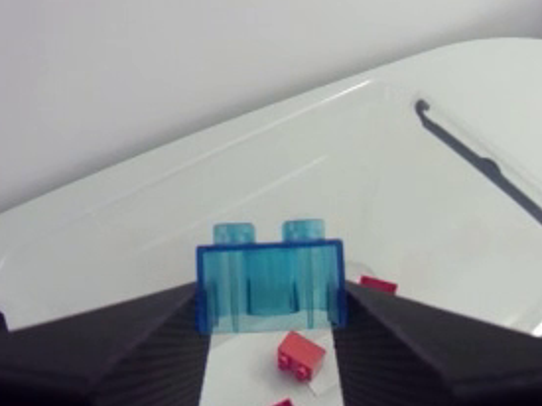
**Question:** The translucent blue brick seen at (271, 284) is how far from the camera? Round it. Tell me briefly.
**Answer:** I'd say 10 centimeters.

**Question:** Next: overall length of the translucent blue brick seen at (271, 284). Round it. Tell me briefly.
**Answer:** I'd guess 3 centimeters.

